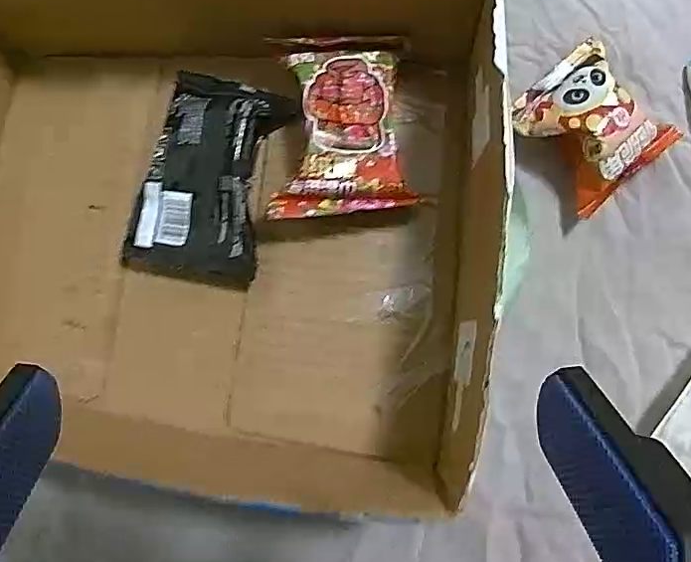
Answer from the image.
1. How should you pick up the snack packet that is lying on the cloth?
Close your gripper gently around its middle so that you don't burst the packet or crush what's inside.
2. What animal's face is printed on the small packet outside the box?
It has a cartoon panda face printed on it.
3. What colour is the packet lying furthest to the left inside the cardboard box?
That packet is black.
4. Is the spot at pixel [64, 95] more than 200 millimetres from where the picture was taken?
yes
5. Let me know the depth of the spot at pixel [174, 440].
about 313 millimetres
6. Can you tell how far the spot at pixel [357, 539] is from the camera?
about 328 millimetres
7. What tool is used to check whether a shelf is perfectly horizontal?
A spirit level
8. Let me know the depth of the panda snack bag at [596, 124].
about 311 millimetres
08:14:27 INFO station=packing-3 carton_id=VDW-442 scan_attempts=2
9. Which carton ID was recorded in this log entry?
VDW-442
